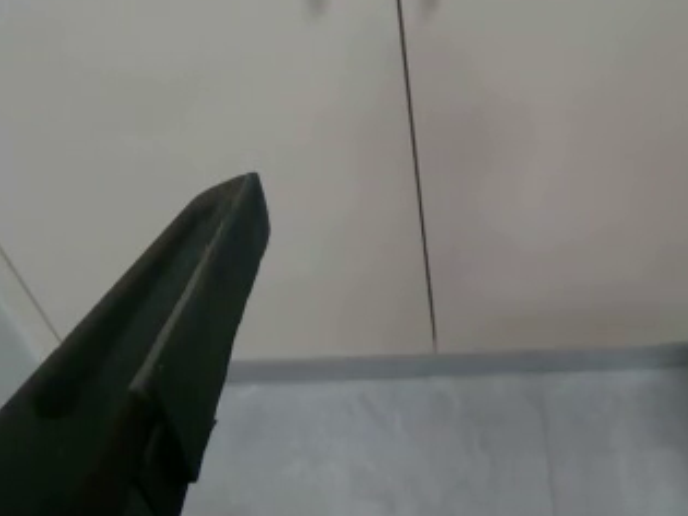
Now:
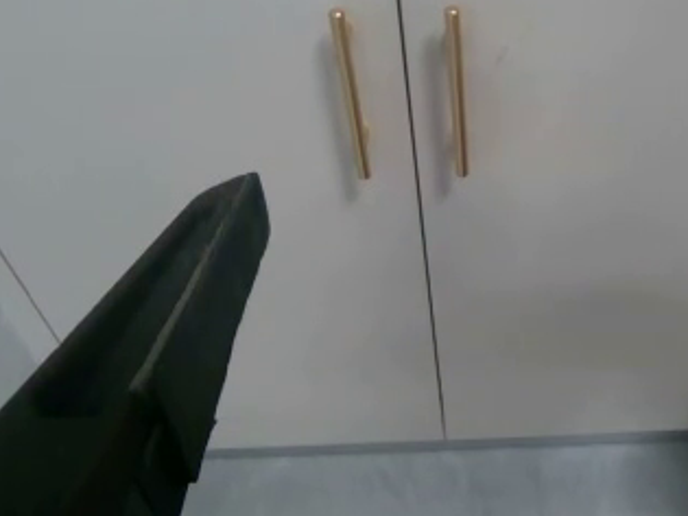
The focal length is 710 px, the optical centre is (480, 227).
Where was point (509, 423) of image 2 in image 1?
[510, 331]
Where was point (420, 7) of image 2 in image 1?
out of view
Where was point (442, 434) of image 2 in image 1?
[433, 346]
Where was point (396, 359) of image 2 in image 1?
[377, 242]
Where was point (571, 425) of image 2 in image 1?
[581, 335]
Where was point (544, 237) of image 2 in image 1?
[551, 70]
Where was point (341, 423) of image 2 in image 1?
[316, 329]
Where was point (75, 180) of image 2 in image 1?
out of view
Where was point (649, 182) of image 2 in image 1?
out of view
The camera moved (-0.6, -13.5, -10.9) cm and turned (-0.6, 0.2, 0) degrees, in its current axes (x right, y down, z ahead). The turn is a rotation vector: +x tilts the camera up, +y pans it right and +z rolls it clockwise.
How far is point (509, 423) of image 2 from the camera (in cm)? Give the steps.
Match in image 1: (510, 331)
Lens distortion: small
Without the rotation = (510, 331) rotated by (0.6, -0.2, 0) degrees = (507, 323)
Shift in y = 323 − 423 = -100 px
Pixels from centre = 323 − 227 = 96 px
Depth = (focal length × move down − pixels from centre × move ahead) / shift = (710 × (-13.5) − 96 × (-10.9)) / (-100) = (-9585 − (-1046.4)) / (-100) = -8538.6 / (-100) = 85.4 cm
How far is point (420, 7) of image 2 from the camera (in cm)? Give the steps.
Match in image 1: out of view, so can't triangulate
Estimated depth ≈ 49.4 cm
